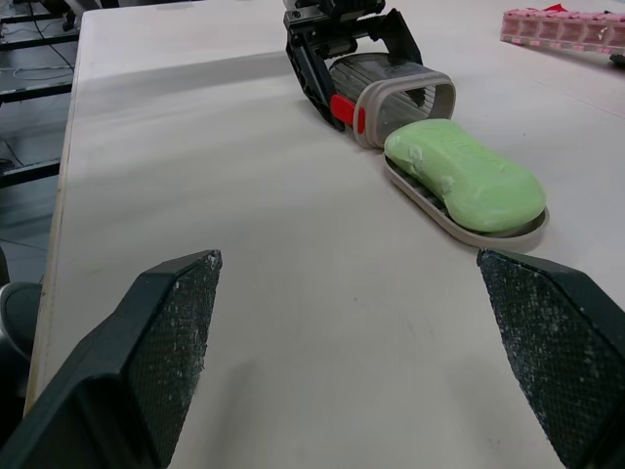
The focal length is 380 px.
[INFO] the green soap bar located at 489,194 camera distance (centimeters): 17.1
